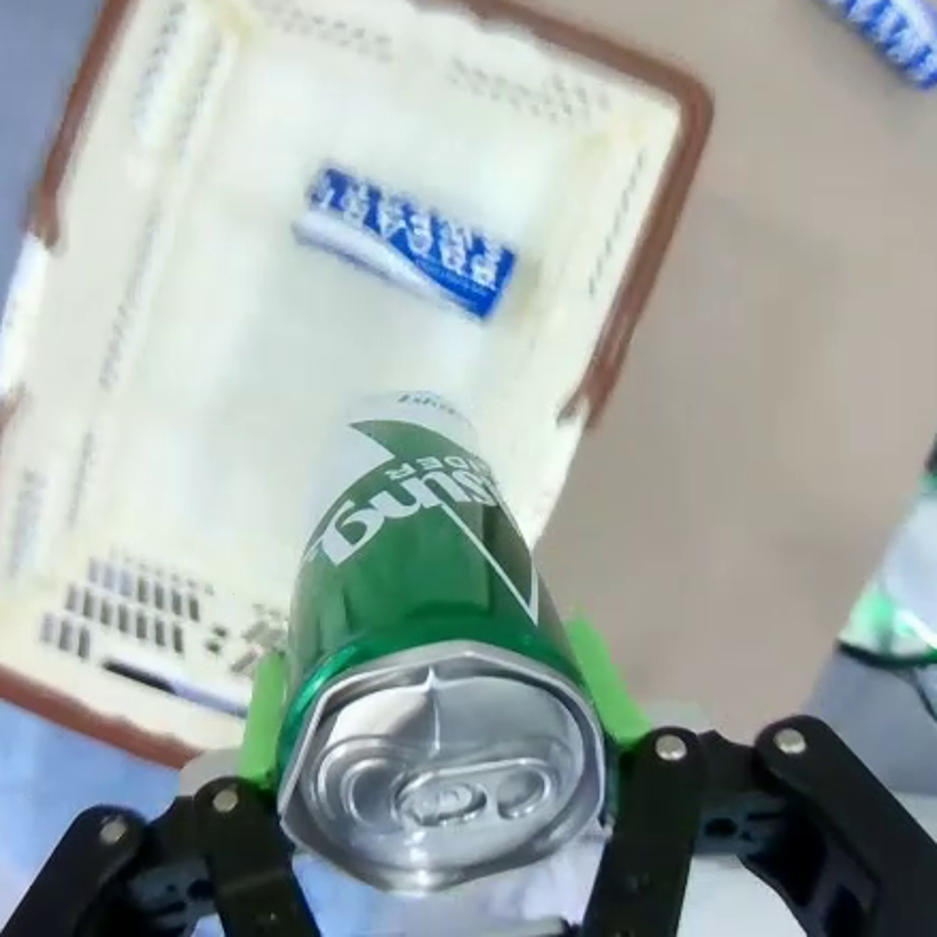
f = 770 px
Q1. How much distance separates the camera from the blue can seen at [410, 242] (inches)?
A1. 17.2 inches.

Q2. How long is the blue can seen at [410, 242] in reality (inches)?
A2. 5.0 inches.

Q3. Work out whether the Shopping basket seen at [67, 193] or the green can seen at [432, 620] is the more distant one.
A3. The Shopping basket.

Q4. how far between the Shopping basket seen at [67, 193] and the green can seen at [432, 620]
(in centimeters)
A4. 27.2 centimeters.

